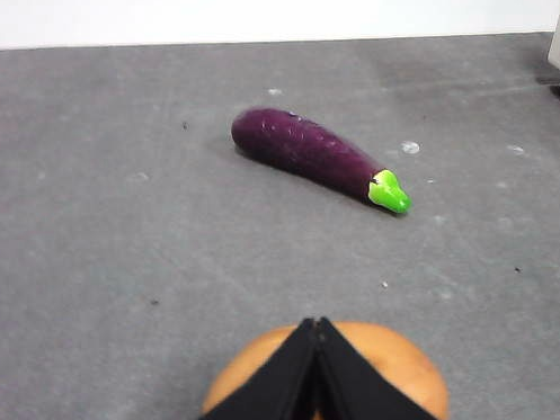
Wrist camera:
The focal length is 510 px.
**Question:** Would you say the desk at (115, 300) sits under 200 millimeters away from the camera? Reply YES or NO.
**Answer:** NO

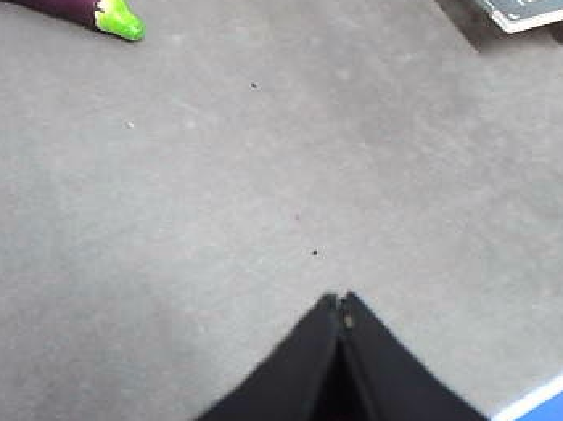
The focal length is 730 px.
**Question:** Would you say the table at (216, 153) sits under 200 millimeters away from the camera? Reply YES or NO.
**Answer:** NO

